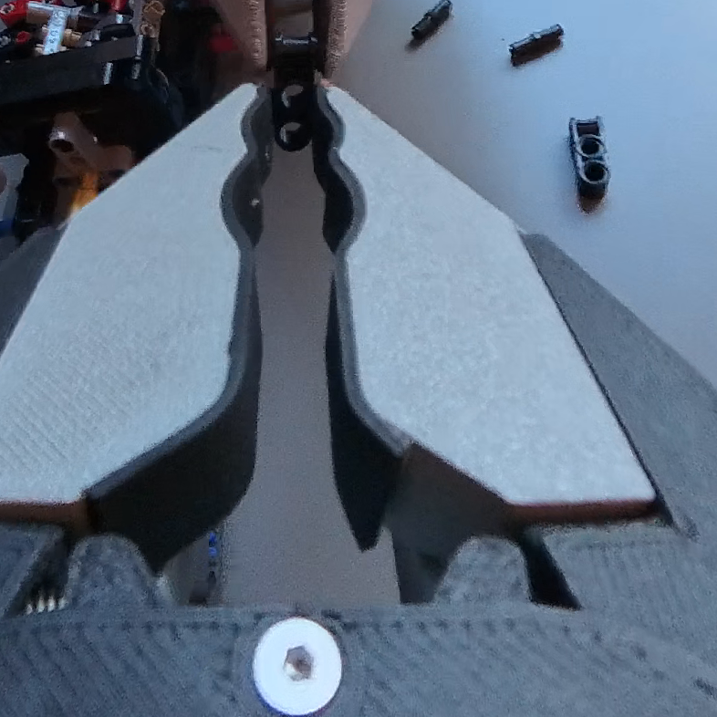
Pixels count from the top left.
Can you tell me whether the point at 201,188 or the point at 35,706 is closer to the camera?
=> the point at 35,706
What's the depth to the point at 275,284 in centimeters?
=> 20.1 centimeters
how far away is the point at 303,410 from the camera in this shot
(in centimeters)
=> 18.9 centimeters
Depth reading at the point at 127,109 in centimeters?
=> 18.0 centimeters
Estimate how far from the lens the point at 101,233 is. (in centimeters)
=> 9.1 centimeters
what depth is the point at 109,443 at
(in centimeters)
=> 7.1 centimeters
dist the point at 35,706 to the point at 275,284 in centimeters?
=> 15.4 centimeters
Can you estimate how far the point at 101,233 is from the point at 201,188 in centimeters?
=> 1.5 centimeters
